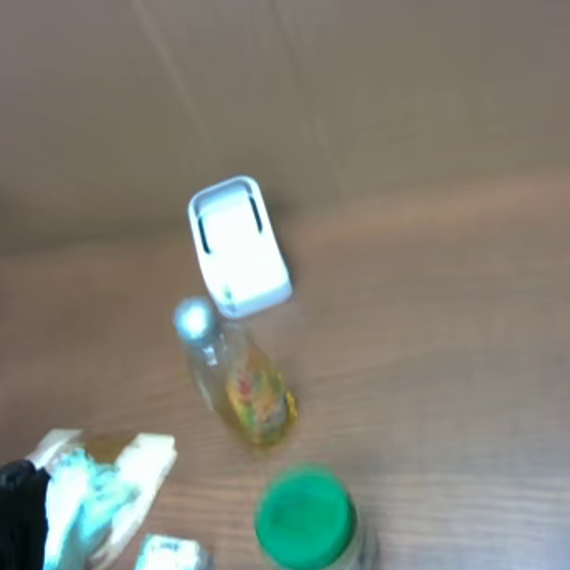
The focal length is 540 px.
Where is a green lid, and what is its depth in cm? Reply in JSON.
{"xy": [306, 517], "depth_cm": 34.8}
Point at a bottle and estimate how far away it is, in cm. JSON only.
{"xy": [237, 377], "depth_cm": 42.3}
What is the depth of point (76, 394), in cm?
60.8
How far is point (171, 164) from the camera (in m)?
0.70
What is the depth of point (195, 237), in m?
0.62
